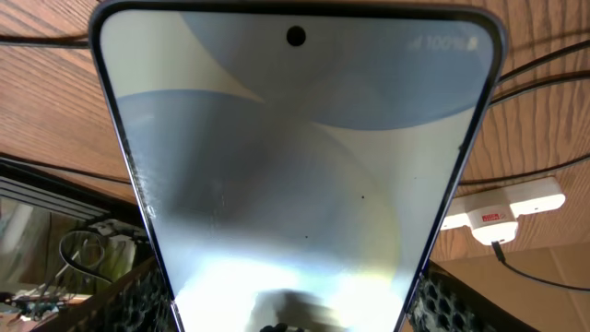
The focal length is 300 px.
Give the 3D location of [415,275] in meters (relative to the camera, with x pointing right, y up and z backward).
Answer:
(0.033, -0.030, -0.082)

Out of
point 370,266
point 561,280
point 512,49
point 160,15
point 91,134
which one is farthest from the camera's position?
point 561,280

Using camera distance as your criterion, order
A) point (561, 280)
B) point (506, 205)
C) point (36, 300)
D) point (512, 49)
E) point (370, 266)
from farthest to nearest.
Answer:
1. point (36, 300)
2. point (561, 280)
3. point (506, 205)
4. point (512, 49)
5. point (370, 266)

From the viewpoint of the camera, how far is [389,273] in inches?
3.22

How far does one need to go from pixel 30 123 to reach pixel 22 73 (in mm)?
62

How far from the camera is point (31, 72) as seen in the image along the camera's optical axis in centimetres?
20.0

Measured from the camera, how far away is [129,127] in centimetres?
6.5

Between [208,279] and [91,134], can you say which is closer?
[208,279]

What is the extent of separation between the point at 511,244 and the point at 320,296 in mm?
697

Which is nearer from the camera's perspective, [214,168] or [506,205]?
[214,168]

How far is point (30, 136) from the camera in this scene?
0.854 feet

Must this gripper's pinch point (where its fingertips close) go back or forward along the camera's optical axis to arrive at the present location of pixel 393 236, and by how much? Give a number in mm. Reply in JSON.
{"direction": "back", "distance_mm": 19}

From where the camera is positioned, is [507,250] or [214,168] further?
[507,250]

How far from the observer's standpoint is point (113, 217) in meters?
0.371

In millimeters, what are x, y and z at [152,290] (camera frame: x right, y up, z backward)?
(-39, -33, -80)

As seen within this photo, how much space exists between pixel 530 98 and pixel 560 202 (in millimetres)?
205

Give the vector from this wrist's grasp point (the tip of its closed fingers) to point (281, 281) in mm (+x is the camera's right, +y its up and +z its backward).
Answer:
(-3, 1, 10)

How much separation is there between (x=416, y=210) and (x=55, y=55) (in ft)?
0.759

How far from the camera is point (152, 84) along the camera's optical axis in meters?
0.060

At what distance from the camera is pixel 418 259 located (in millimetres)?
79

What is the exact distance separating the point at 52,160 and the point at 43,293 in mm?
1109

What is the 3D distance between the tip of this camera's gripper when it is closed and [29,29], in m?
0.207

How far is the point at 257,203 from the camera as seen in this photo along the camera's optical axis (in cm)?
7.3

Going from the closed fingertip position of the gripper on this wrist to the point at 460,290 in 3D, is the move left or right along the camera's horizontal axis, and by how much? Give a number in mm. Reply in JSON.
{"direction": "right", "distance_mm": 40}

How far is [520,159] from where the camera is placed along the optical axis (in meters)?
0.318

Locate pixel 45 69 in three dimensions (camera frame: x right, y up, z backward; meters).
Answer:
(-0.167, 0.065, -0.198)

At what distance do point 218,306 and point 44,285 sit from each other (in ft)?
4.422
